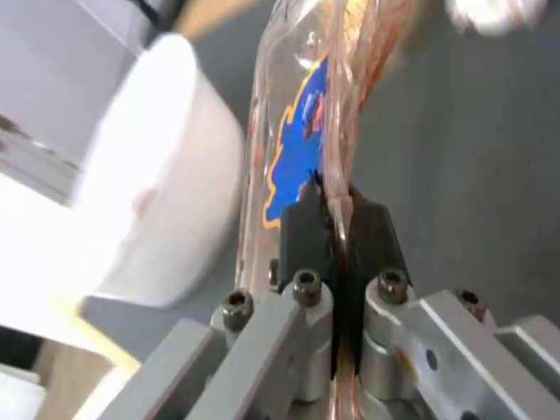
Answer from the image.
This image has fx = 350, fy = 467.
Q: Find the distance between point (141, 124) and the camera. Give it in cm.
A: 44.5 cm
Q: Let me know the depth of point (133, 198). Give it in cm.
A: 45.2 cm
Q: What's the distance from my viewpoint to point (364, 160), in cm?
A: 28.7 cm
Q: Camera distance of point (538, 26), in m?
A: 0.222 m
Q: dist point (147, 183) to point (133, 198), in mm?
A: 22 mm
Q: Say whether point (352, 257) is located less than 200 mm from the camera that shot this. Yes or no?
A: Yes
